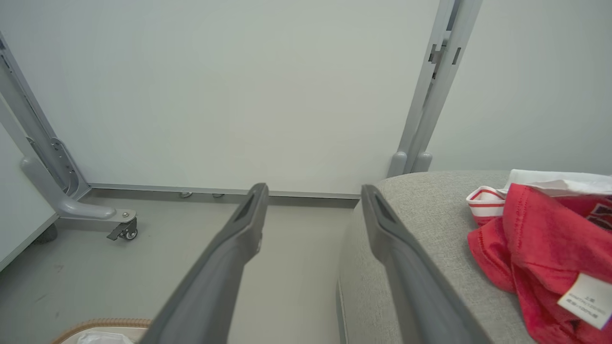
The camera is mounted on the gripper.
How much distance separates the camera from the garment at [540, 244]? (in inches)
7 in

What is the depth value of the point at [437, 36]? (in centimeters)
48 cm

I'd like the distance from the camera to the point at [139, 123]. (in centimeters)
59 cm

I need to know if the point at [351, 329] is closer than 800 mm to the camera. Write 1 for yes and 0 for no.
1

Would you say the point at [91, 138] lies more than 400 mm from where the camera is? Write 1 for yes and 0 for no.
1

